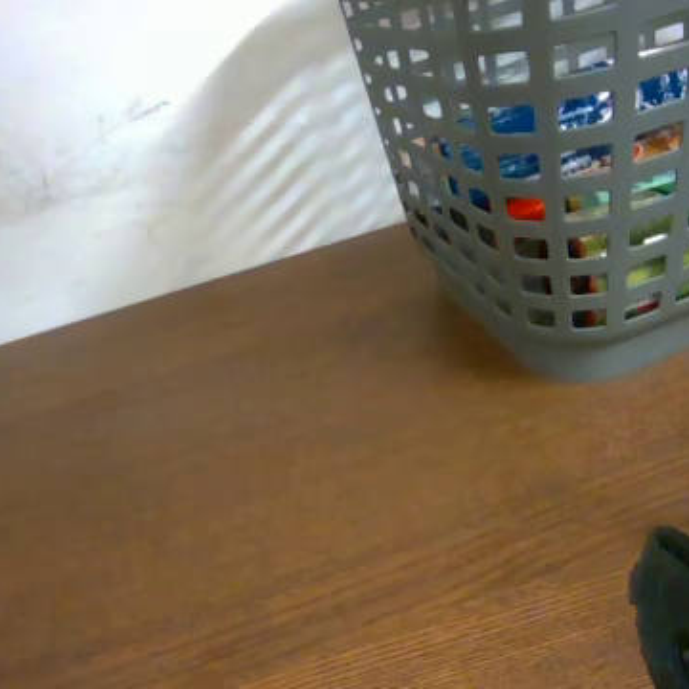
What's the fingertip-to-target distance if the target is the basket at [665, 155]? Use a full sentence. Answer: The distance from the fingertips to the basket is 26.2 centimetres.
